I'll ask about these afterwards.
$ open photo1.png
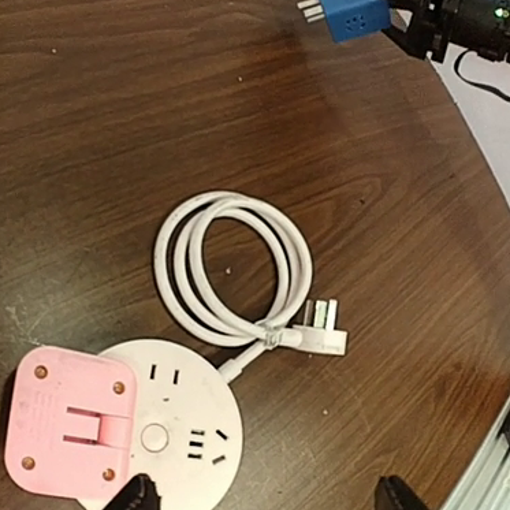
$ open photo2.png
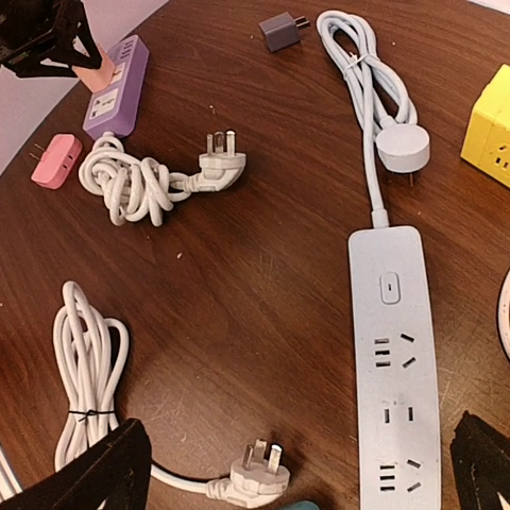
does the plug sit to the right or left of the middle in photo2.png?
left

